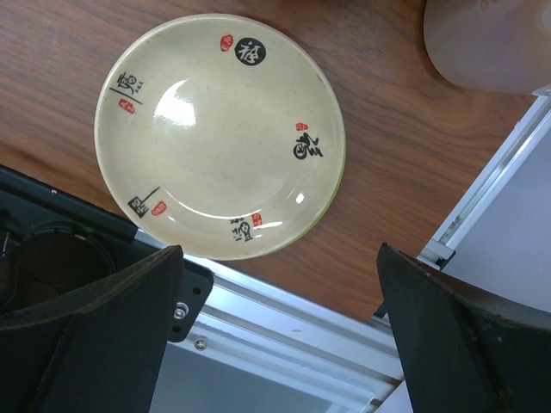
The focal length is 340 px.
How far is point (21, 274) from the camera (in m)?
0.172
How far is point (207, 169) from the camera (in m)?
0.226
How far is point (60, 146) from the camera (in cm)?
22.4
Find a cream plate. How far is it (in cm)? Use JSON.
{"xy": [220, 146], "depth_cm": 22.2}
